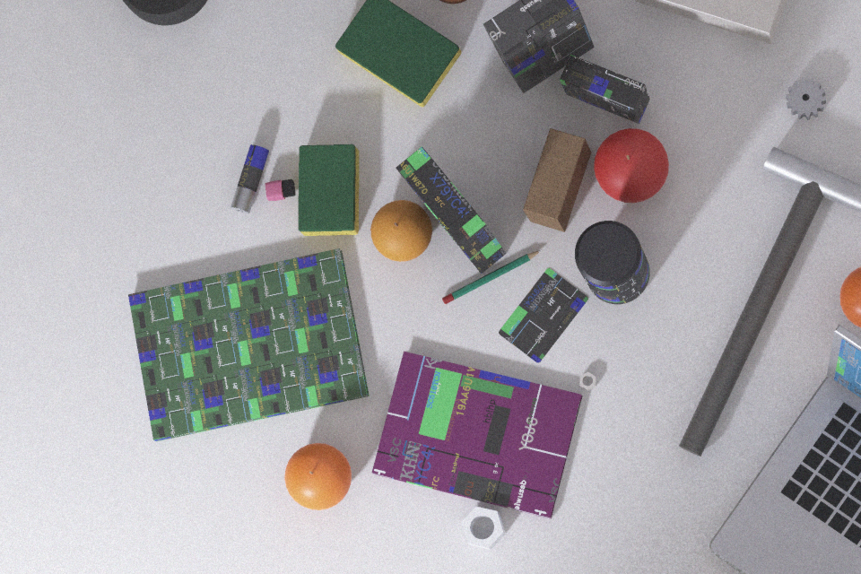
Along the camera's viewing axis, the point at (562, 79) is 3.0 meters out.
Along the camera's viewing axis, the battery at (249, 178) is 3.1 meters out.
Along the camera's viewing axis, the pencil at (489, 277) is 3.1 meters out.
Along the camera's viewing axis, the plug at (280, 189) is 3.1 meters out.
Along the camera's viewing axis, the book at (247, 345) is 3.1 meters out.
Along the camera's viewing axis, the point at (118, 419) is 3.1 meters out.
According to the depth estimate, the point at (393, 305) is 3.1 meters from the camera.
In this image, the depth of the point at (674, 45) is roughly 3.1 meters.
